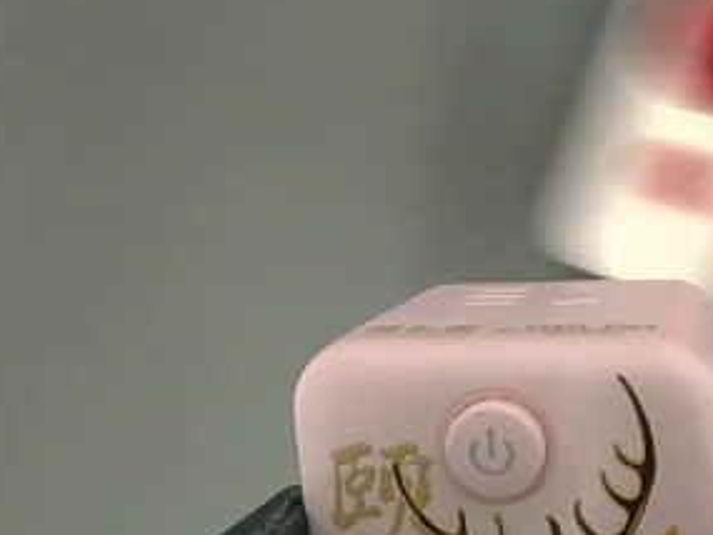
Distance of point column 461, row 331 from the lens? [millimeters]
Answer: It's roughly 123 millimeters from the lens.
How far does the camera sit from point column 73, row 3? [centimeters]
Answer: 32.0 centimeters or so.
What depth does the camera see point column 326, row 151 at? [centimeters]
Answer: About 29.7 centimeters from the camera.
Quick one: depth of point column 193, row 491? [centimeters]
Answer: Somewhere near 32.3 centimeters.
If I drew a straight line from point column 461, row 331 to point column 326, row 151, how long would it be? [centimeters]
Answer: Around 18.0 centimeters, point to point.
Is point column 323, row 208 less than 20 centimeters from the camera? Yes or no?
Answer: no
